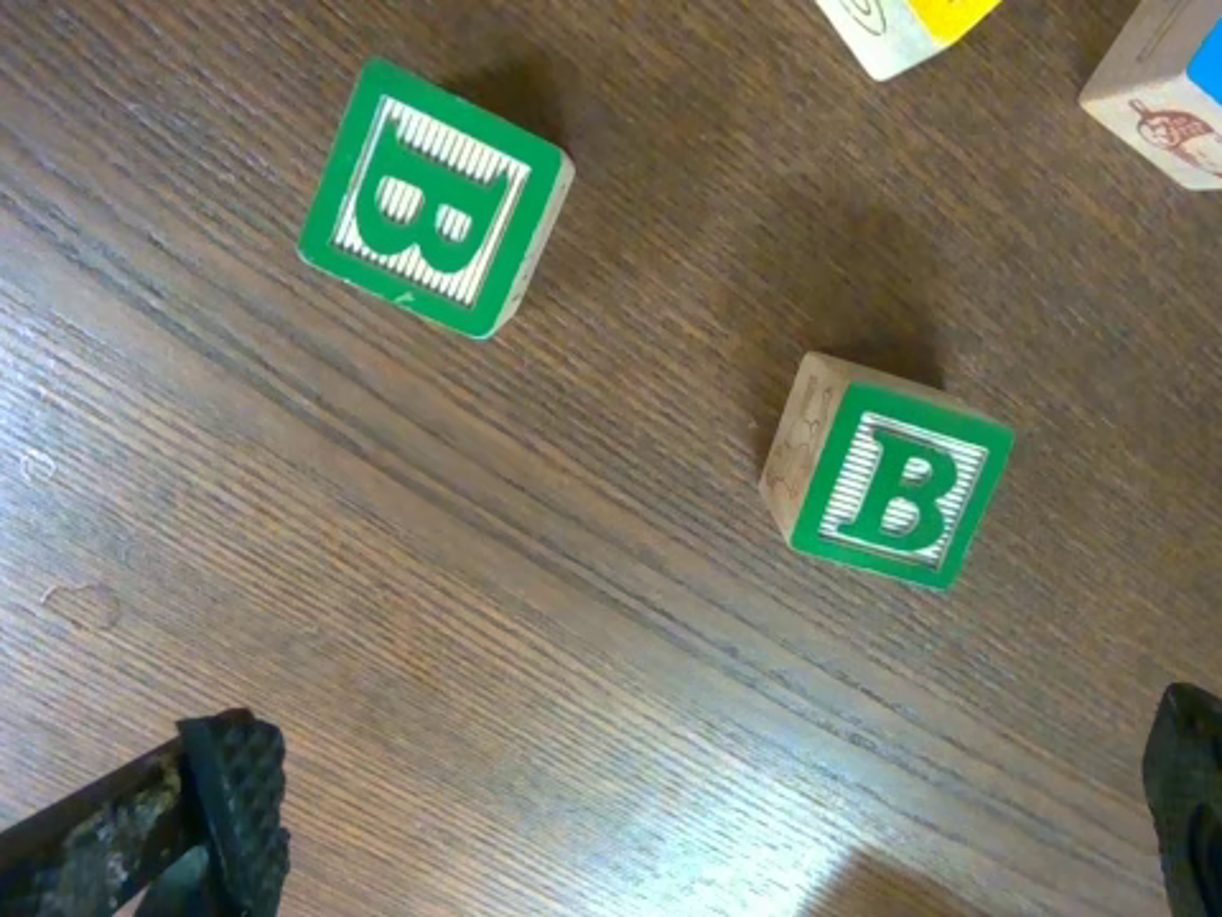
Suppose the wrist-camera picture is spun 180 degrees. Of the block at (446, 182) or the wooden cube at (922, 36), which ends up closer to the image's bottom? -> The wooden cube.
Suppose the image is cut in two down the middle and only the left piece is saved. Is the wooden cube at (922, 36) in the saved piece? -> No.
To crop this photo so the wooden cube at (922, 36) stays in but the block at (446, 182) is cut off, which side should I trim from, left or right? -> Left.
